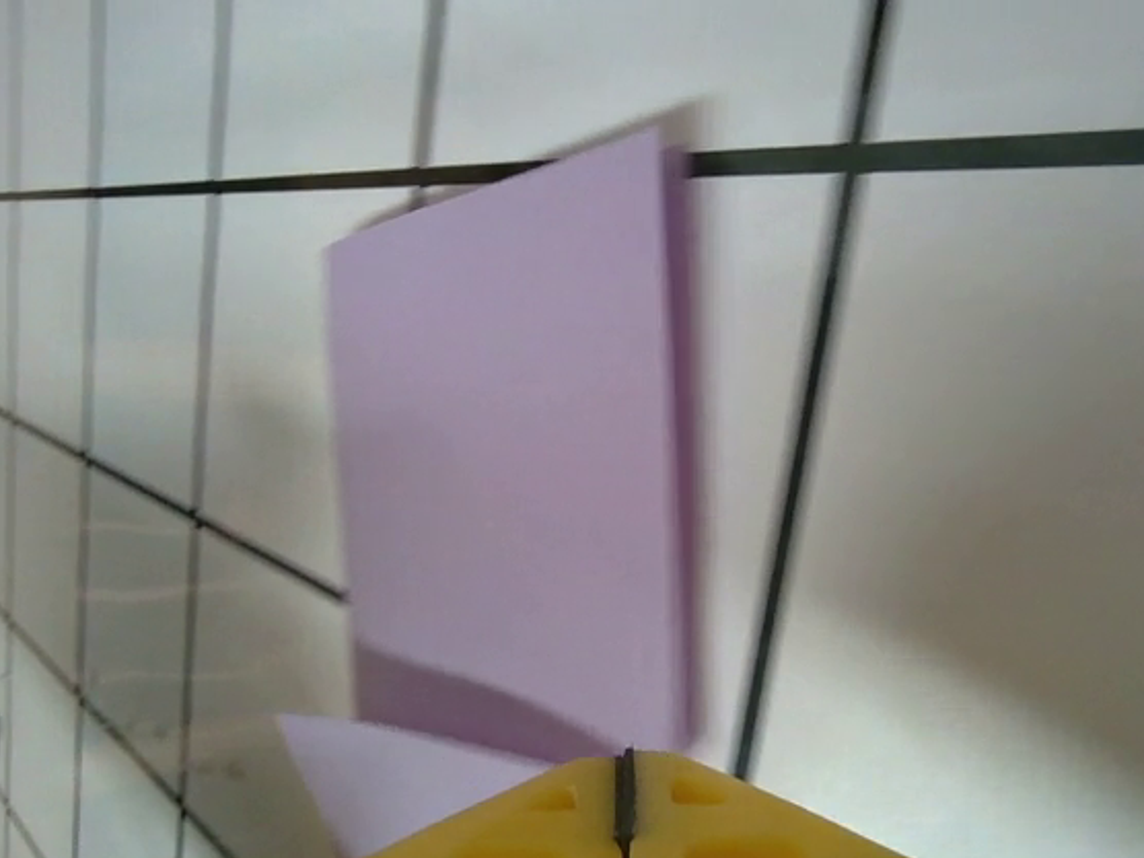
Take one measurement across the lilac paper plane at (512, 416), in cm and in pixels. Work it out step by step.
Physical span ≈ 11.2 cm
Edges: (503, 181), (526, 753)
Apparent span = √((526 − 503)² + (753 − 181)²) = 572 px
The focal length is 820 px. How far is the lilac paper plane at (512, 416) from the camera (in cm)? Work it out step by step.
Depth = focal length × physical span ÷ apparent span = 820 × 11.2 ÷ 572 = 16.1 cm
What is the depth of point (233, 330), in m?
0.232
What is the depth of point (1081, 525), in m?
0.097
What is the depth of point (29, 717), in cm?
38.3
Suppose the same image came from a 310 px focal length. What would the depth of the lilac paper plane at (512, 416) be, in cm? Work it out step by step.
Depth = focal length × physical span ÷ apparent span = 310 × 11.2 ÷ 572 = 6.1 cm
